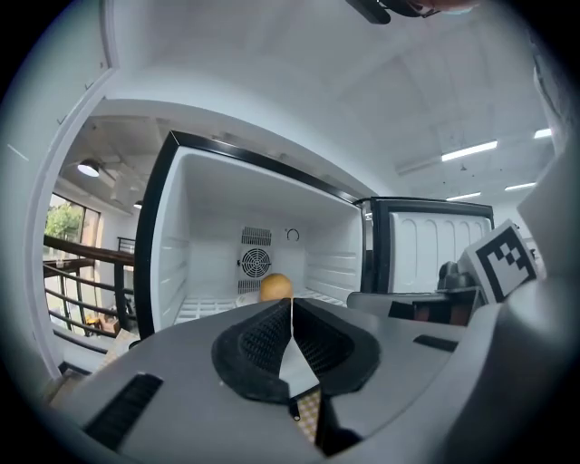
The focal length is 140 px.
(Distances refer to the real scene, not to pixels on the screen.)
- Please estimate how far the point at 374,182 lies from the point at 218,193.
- 265.5 cm.
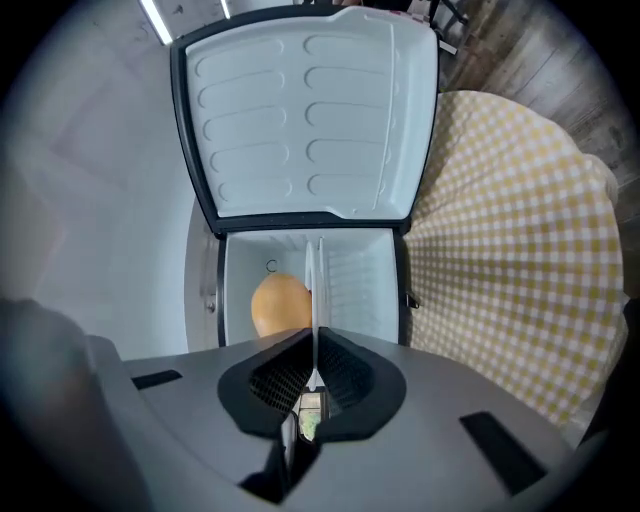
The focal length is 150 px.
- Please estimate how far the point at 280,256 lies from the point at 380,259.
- 34.9 cm.
